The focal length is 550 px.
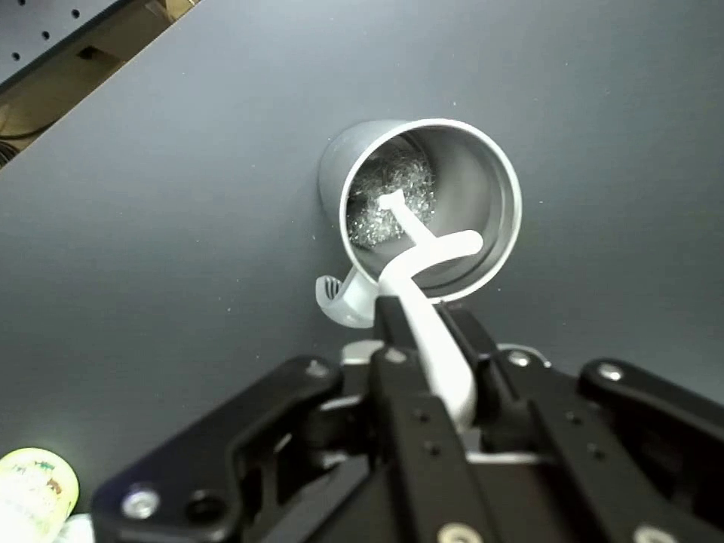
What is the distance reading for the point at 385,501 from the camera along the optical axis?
0.283 feet

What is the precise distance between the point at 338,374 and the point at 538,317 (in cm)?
44.0

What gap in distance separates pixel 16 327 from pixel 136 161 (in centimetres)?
19.0

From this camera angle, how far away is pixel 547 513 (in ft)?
0.28

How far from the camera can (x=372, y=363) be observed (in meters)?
0.13

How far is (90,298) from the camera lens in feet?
1.58

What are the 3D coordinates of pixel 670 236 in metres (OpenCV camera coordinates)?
(0.277, -0.032, 0.519)

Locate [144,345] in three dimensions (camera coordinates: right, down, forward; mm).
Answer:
(-201, 69, 497)

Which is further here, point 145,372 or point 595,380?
point 145,372

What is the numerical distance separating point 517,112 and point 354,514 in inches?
17.79

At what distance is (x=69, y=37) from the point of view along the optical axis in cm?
43.5

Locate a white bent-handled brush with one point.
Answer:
(426, 255)

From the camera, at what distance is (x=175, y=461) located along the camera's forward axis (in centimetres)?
8.9

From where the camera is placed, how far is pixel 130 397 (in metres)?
0.51

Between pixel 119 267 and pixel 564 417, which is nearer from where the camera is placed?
pixel 564 417

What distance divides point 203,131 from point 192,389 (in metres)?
0.24

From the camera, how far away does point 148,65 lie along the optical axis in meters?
0.44

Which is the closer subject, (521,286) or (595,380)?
(595,380)
